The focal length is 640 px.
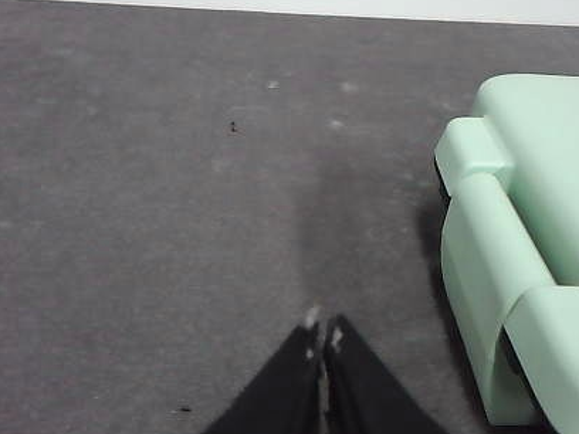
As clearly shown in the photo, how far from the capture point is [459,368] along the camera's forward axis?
11.02 inches

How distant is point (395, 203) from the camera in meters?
0.38

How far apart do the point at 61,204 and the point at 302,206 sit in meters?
0.14

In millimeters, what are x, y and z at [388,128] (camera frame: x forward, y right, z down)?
(465, 72, -65)

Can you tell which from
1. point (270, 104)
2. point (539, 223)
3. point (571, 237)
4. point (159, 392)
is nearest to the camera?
point (571, 237)

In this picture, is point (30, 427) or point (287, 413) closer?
point (287, 413)

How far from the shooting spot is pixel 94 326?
293 millimetres

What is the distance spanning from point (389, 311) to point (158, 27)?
0.42 meters

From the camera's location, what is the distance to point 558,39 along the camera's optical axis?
65.1 cm

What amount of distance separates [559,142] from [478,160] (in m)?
0.04

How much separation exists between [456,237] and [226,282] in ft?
0.37

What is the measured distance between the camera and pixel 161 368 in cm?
27.5

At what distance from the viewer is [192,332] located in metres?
0.29

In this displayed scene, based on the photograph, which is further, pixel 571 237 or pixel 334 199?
pixel 334 199

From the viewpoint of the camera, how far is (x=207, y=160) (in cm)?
41.4

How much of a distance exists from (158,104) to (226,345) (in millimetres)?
248

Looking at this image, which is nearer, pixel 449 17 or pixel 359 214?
pixel 359 214

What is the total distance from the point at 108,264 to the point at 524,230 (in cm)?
19.8

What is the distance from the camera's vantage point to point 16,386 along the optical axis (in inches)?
10.43

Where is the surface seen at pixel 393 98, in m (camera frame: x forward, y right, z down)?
(0.509, 0.084, -0.095)

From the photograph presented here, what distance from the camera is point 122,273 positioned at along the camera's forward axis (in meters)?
0.32

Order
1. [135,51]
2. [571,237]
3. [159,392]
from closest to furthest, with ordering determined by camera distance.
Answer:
1. [571,237]
2. [159,392]
3. [135,51]

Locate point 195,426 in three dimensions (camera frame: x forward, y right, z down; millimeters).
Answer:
(253, -36, 79)
